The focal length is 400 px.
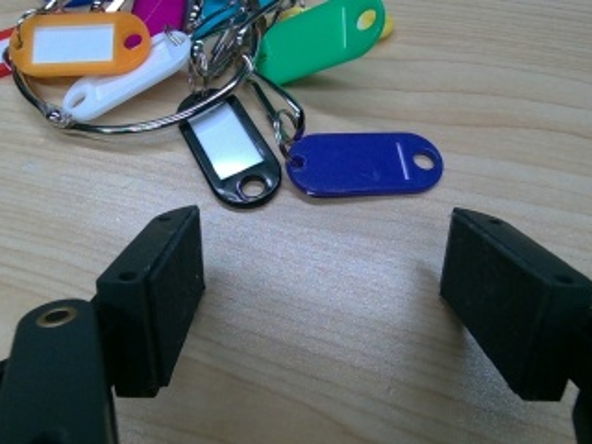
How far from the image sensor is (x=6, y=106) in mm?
136

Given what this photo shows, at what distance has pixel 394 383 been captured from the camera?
98 mm

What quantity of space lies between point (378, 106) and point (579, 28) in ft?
0.31

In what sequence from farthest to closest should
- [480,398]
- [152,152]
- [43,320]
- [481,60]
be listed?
[481,60], [152,152], [480,398], [43,320]

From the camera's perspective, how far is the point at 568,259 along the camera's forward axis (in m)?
0.11

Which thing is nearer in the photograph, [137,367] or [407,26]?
[137,367]

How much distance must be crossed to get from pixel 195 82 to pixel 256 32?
2.9 cm

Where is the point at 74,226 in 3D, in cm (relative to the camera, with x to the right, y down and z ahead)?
(-6.4, 0.1, 11.6)

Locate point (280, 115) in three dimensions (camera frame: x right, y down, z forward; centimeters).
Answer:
(-0.5, -3.6, 13.5)

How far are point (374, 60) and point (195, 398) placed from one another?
12.7 cm

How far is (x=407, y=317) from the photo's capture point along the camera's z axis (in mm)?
106

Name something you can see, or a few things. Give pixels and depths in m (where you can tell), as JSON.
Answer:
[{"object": "key tags", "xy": [246, 165], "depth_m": 0.123}, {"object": "blue tag", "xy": [367, 165], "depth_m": 0.123}, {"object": "ring", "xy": [128, 126]}]

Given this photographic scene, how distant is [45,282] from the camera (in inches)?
4.24

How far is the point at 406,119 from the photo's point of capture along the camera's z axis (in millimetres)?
136

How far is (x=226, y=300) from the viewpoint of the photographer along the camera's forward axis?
0.350 ft

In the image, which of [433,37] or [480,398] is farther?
[433,37]

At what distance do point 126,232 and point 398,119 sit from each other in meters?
0.09

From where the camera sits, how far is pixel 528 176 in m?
0.13
